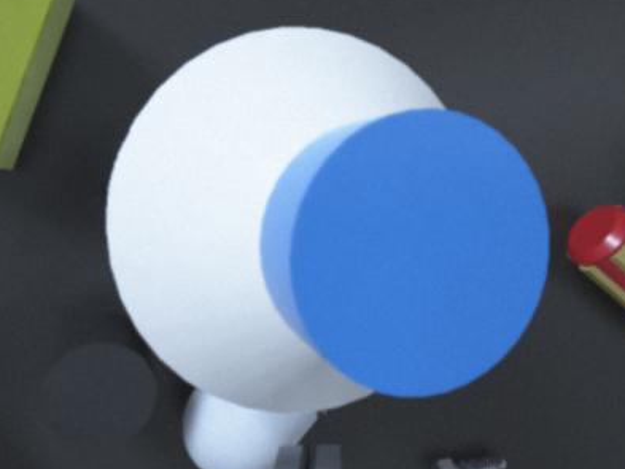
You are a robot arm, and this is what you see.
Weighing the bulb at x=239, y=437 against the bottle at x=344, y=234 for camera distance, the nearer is the bottle.
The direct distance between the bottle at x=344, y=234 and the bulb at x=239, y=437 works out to 0.117 m.
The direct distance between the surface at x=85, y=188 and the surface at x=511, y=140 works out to 0.141 m.
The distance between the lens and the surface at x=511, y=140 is 0.217 m.
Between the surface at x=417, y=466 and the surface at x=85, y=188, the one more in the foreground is the surface at x=85, y=188.
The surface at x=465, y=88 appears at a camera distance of 0.209 m.
